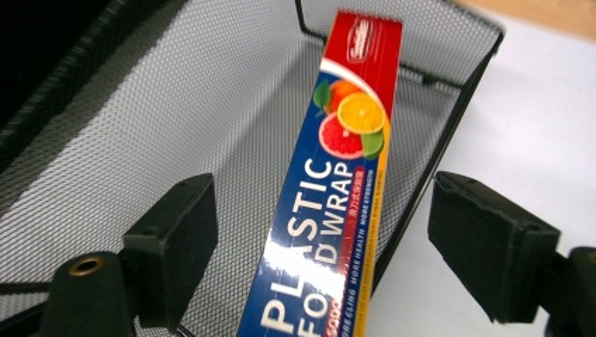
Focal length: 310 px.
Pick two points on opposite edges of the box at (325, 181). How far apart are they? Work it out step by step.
Real size ~ 4.9 cm
Endpoints: (289, 170), (382, 198)
Size in pixels = sqrt((382 - 289)**2 + (198 - 170)**2) = 97 px
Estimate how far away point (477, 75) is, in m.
0.232
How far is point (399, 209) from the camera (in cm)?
24.6
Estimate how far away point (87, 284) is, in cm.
5.4
